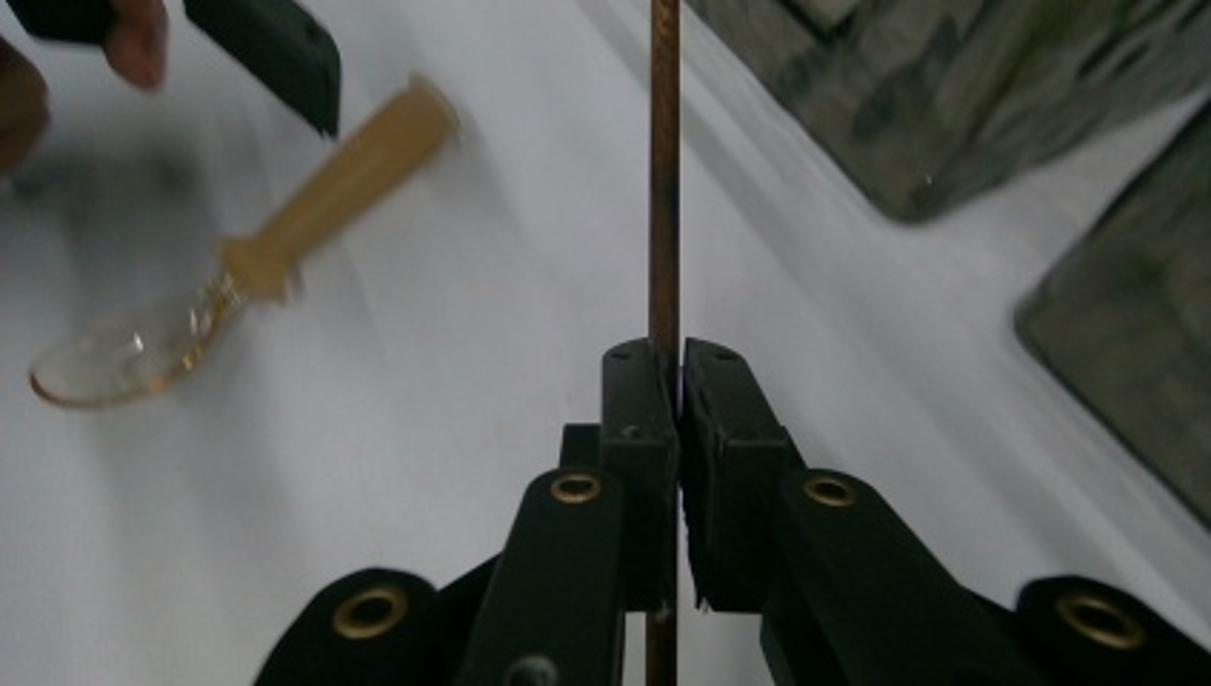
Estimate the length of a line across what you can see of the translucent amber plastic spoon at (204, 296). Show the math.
Actual size ≈ 12.9 cm
Opposite edges: (59, 404), (452, 114)
Size in the image = sqrt((452 - 59)^2 + (404 - 114)^2) = 488 px
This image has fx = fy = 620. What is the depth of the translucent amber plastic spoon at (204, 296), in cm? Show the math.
Distance from the camera = focal length * actual size / size in the image = 620 * 12.9 / 488 = 16.4 cm
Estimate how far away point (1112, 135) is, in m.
0.172
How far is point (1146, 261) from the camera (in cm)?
11.0
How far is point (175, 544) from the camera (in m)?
0.148
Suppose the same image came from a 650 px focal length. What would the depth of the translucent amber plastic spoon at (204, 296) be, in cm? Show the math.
Distance from the camera = focal length * actual size / size in the image = 650 * 12.9 / 488 = 17.2 cm
